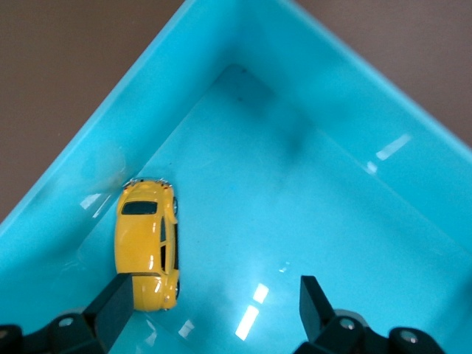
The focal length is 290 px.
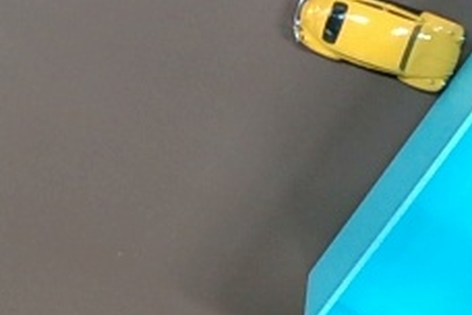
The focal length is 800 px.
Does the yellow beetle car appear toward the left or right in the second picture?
right
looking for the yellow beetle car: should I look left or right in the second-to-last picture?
left
